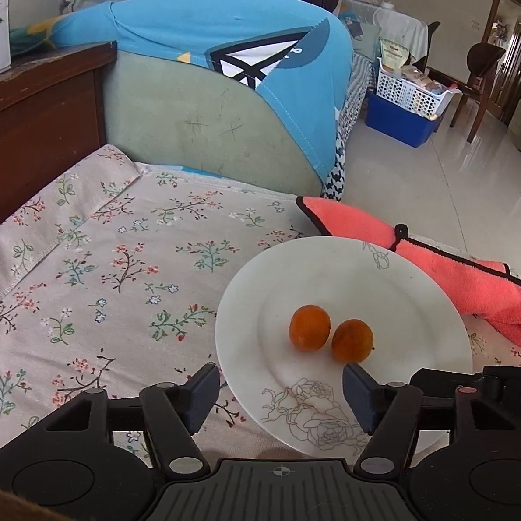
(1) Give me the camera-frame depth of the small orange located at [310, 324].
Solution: 8.7 in
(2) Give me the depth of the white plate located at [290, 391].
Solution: 8.3 in
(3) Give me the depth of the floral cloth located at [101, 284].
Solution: 9.8 in
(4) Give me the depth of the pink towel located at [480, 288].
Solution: 10.6 in
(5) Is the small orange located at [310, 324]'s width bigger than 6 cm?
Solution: no
